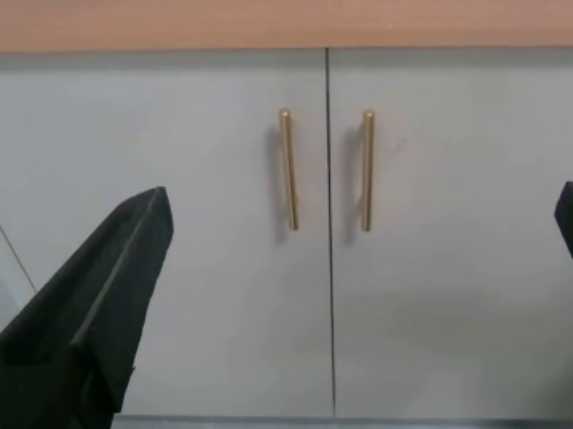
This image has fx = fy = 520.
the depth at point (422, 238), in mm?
650
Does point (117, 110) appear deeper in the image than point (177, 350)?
No.
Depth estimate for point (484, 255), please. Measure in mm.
660
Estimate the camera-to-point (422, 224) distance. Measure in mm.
634
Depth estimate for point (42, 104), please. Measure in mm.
570
